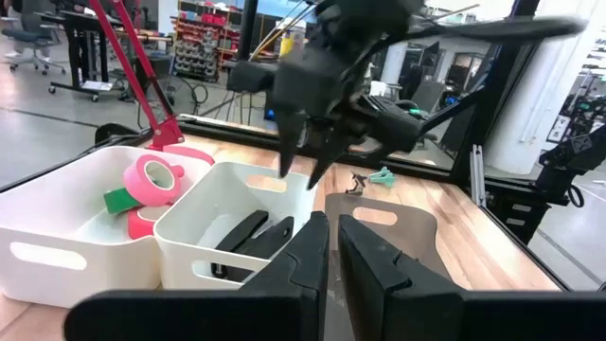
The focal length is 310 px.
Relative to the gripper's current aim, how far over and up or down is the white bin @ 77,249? 18.8 centimeters to the left, 8.1 centimeters down
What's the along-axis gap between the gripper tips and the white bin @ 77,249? 10.4 centimeters
